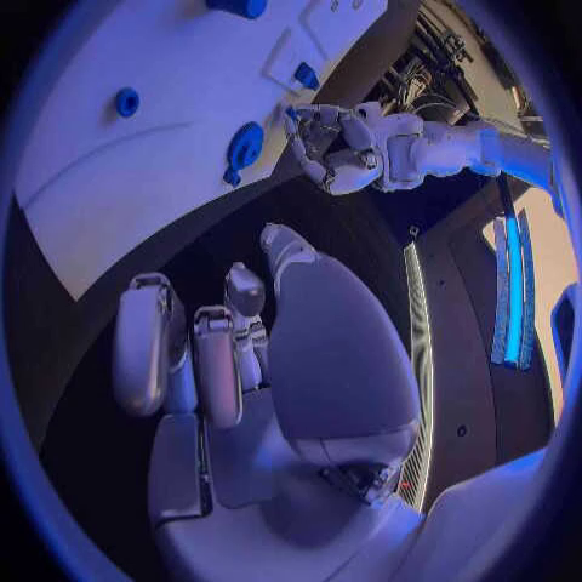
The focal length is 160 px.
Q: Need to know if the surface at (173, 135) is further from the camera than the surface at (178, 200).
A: no
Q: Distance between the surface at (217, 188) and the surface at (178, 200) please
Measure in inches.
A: 2.8in
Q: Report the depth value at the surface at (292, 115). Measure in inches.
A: 7.0in
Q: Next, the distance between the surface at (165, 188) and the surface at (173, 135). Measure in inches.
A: 2.0in
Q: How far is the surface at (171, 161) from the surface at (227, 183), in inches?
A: 4.8in
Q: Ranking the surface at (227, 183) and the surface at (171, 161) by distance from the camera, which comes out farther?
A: the surface at (227, 183)
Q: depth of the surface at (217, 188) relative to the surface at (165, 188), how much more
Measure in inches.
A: 3.4in
